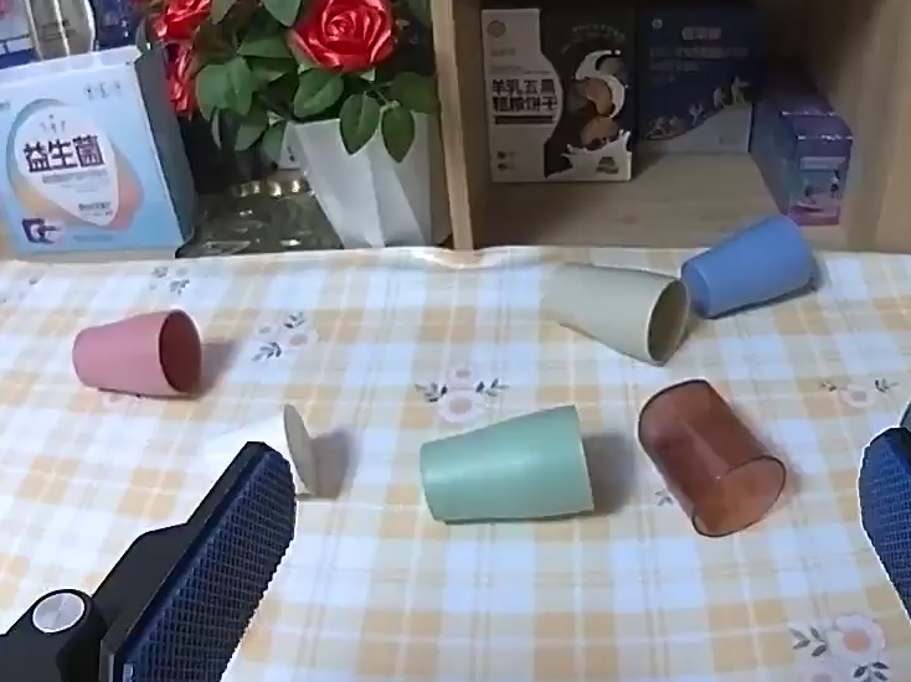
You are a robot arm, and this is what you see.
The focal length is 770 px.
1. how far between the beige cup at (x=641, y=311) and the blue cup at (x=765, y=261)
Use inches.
5.6 in.
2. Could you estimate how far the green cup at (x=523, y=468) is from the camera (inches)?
18.2 in.
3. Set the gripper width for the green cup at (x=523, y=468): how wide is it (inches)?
2.5 in.
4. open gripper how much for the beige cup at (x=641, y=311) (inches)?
2.5 in.
